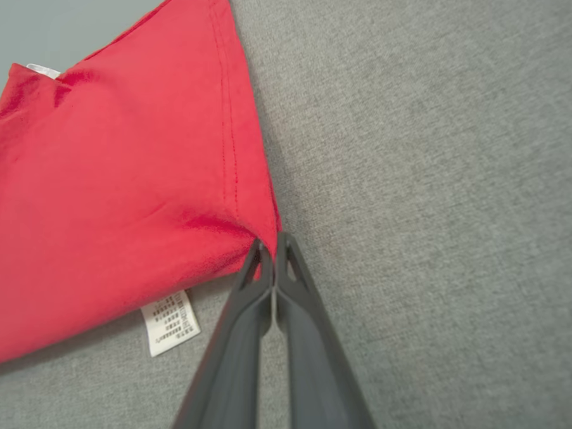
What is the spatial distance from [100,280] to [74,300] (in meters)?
0.02

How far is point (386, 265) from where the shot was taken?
0.10m

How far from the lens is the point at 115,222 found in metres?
0.16

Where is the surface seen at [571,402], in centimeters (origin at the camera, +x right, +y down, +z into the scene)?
(7.1, 4.7, 7.8)

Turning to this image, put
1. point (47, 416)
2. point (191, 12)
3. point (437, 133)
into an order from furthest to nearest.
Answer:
point (191, 12) > point (47, 416) > point (437, 133)

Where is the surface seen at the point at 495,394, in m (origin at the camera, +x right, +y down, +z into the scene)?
(0.056, 0.048, 0.085)

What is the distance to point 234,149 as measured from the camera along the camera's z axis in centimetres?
14.1

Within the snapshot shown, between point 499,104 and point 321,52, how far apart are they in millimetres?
82

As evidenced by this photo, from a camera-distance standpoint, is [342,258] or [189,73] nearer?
[342,258]

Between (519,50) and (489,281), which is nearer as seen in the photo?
(489,281)

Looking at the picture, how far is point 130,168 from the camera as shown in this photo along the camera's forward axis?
17.2cm

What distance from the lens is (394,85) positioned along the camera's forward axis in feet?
0.42

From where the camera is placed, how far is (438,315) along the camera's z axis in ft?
0.31

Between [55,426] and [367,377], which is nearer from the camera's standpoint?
[367,377]

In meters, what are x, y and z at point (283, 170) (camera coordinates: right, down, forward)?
(-0.001, -0.018, 0.133)

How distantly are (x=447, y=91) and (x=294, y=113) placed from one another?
0.201ft

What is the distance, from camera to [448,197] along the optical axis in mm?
105

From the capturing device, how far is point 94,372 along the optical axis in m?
0.13

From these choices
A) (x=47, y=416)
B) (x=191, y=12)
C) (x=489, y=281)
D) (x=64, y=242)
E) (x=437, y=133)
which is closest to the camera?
(x=489, y=281)

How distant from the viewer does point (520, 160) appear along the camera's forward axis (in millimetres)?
101

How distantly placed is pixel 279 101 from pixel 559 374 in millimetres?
139

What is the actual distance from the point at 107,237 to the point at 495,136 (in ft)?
0.57

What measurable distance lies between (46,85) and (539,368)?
391 mm
